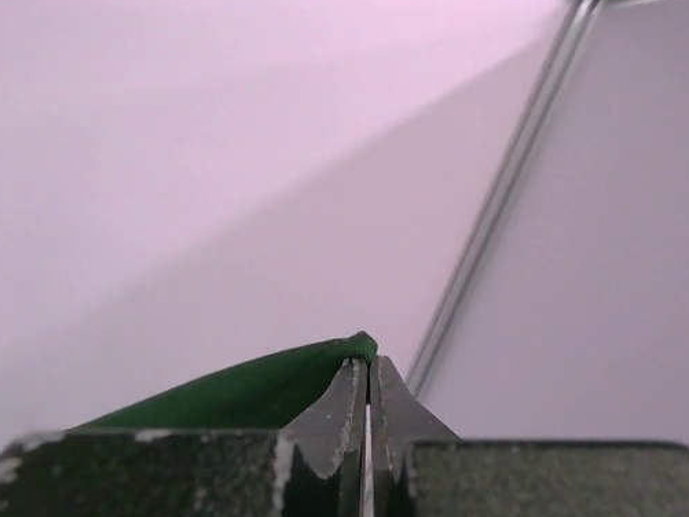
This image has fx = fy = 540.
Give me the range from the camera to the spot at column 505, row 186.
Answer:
81.5 cm
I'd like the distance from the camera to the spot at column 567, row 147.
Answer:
73.2 cm
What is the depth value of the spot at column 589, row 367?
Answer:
60.1 cm
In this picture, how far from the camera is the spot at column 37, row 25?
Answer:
65.8 cm
